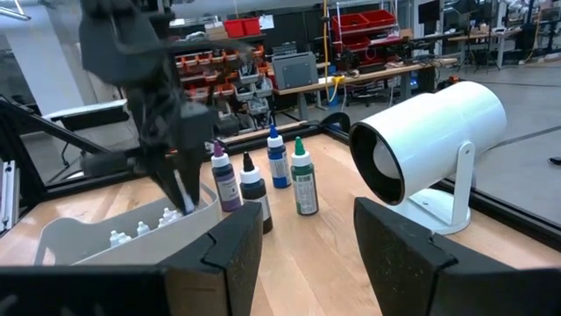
Operator: quick q: the surface at (x=257, y=22) farther from cam than the surface at (x=112, y=164)?
Robot: Yes
Operator: Find the real distance, not the image one, between the surface at (x=112, y=164) and the surface at (x=97, y=189). Use cm.
Robot: Close to 46.1 centimetres.
Operator: For this image, determine the depth of the surface at (x=376, y=262). Use cm.
Robot: Roughly 8.6 centimetres from the viewpoint.
Operator: which of the surface at (x=371, y=276) and the surface at (x=3, y=159) does the camera see from farther away
Robot: The surface at (x=3, y=159) is further.
Operator: Depth-wise, which is further back, the surface at (x=342, y=22) or the surface at (x=97, y=189)?
Robot: Looks like the surface at (x=342, y=22).
Operator: Compute the norm of the vector from the surface at (x=342, y=22) to the surface at (x=376, y=262). Use cm.
Robot: Looks like 347.1 centimetres.
